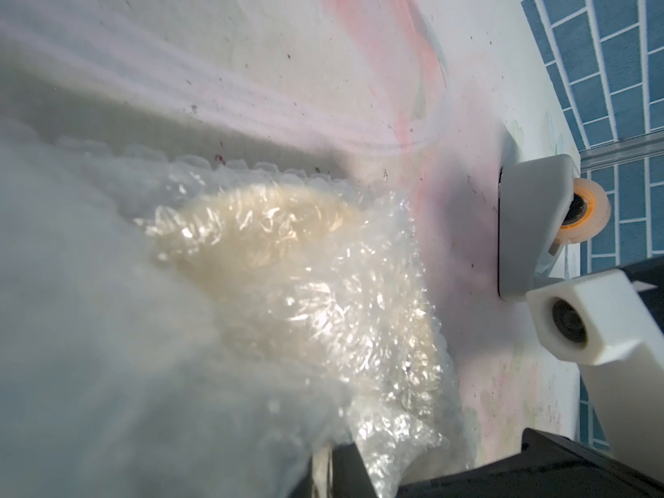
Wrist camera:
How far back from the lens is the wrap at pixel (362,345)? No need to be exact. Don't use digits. Four inches.
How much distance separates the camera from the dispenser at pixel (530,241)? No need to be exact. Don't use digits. Nine inches.
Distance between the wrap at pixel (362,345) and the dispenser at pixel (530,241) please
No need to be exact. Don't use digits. Eight inches.
